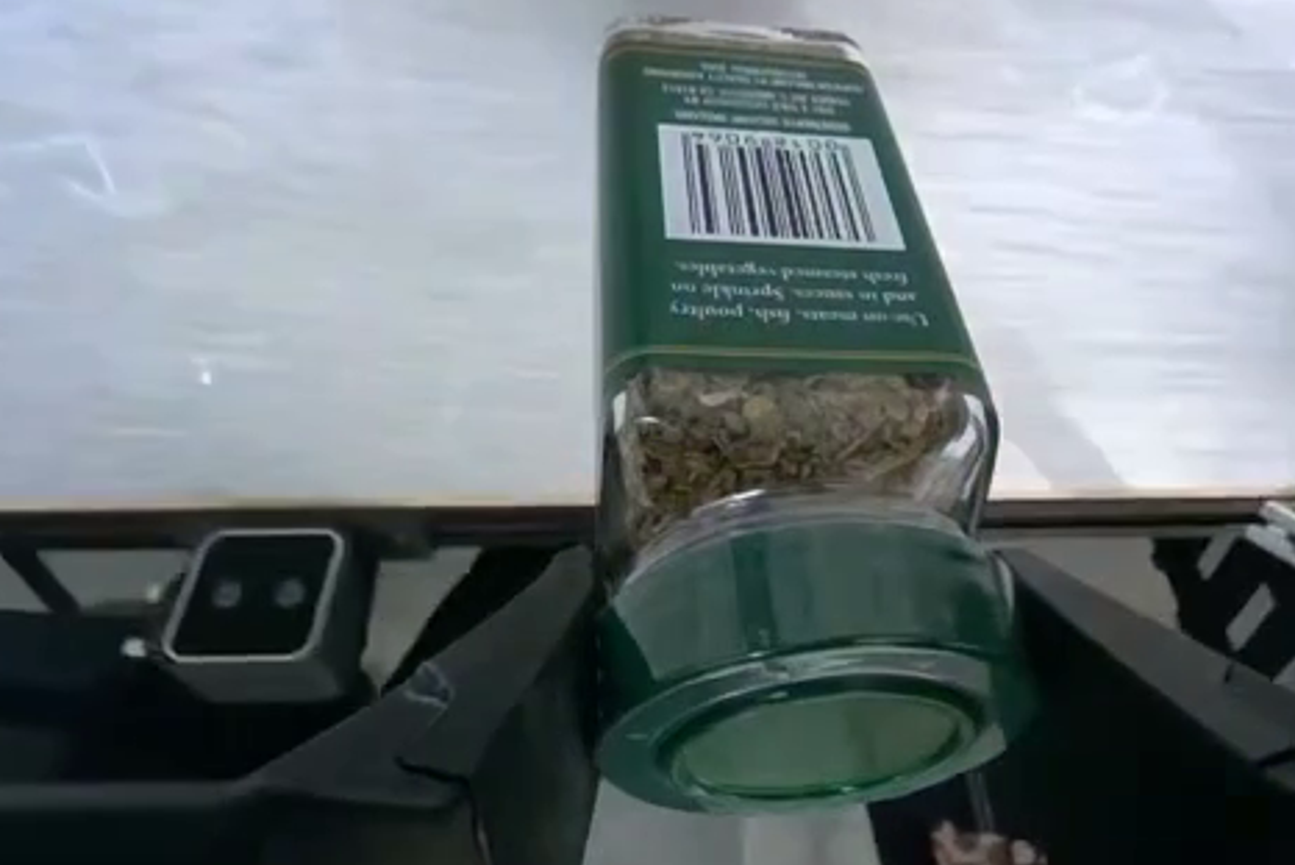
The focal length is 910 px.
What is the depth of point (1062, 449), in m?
0.276
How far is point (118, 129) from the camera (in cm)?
19.2
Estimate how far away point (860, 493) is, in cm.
9.3
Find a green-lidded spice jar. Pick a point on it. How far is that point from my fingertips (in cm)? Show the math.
Where the fingertips would meet: at (819, 604), depth: about 10.9 cm
Green-lidded spice jar: at (812, 674), depth: about 8.1 cm
Ahead = object depth - fingertip depth = 8.1 - 10.9 = -2.8 cm
Right of the fingertips: about -0.3 cm
Down from the fingertips: about 0.2 cm
Straight-line distance = sqrt(ahead^2 + right^2 + down^2) = sqrt((-2.8)^2 + (-0.3)^2 + 0.2^2) = 2.8 cm
